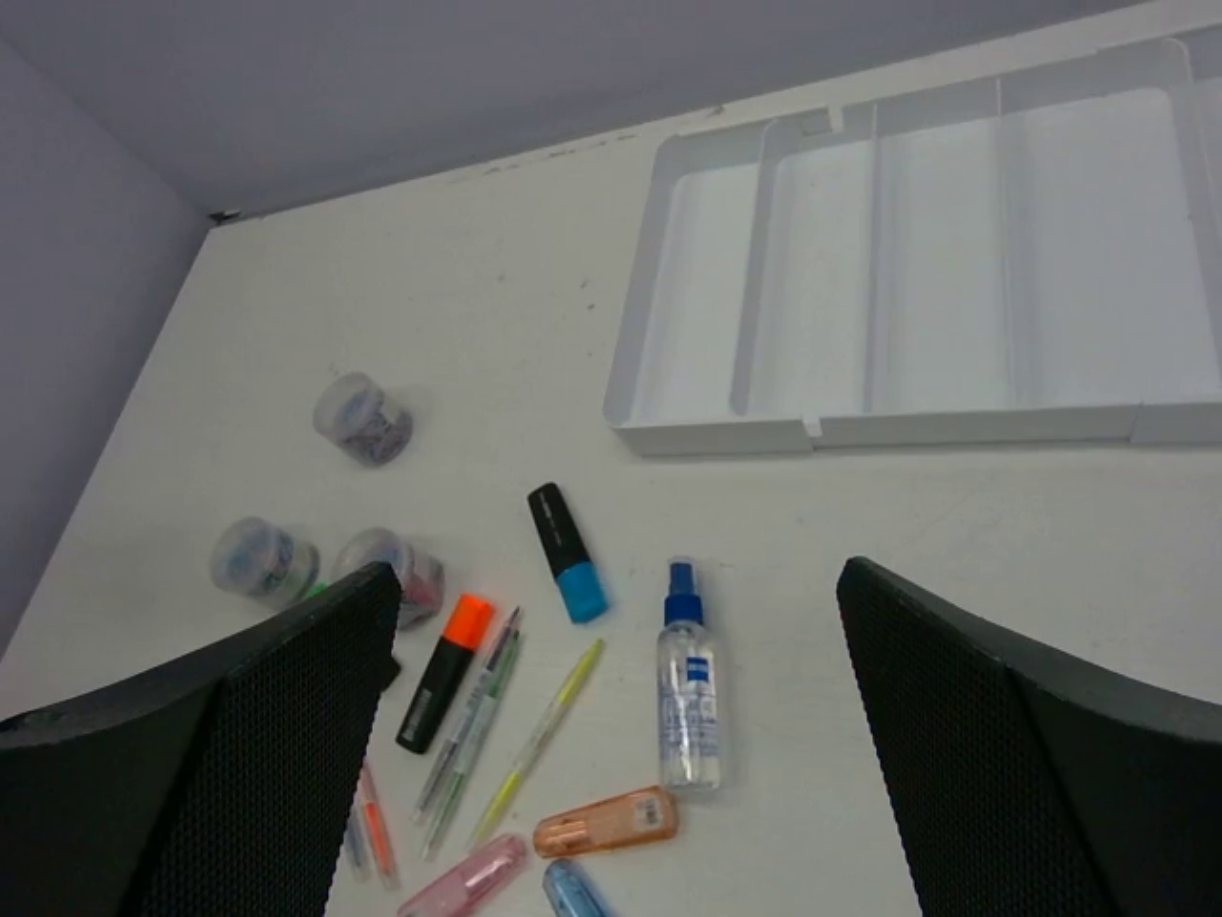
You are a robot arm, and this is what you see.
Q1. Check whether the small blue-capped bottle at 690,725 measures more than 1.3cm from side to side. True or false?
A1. True

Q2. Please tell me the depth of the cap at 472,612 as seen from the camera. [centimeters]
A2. About 49.9cm

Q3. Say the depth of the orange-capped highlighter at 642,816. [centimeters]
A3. About 40.2cm

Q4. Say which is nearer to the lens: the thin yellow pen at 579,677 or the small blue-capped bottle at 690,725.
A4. The small blue-capped bottle

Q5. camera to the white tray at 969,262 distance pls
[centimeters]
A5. About 48.5cm

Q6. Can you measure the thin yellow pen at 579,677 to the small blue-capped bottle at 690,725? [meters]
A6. About 0.089m

